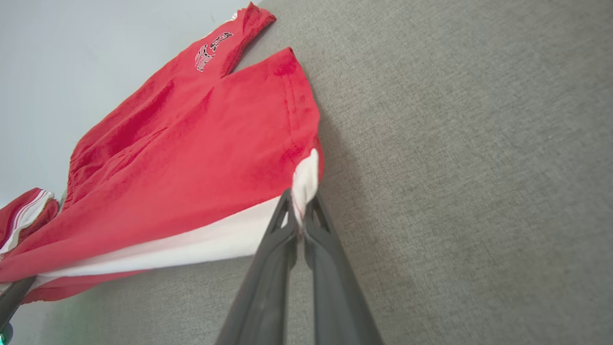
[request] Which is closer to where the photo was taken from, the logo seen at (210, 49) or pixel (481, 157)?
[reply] Pixel (481, 157).
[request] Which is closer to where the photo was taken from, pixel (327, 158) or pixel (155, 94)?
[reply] Pixel (327, 158).
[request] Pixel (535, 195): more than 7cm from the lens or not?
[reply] Yes.
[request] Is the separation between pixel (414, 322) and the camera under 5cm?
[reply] No.
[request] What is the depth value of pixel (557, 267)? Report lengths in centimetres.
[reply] 8.0cm.
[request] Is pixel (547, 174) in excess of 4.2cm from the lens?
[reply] Yes.
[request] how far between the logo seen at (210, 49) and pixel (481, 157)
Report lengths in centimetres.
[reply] 29.5cm.
